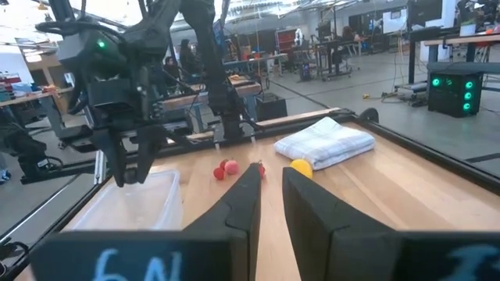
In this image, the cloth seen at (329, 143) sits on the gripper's right.
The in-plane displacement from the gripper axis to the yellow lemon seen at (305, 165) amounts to 9 cm to the right and 15 cm down.
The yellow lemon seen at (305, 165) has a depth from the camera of 46 cm.
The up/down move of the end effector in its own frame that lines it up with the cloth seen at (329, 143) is 13 cm down.
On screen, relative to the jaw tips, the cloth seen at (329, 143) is higher.
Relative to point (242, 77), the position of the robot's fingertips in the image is lower.
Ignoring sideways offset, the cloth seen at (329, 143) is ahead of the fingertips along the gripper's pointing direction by 39 cm.
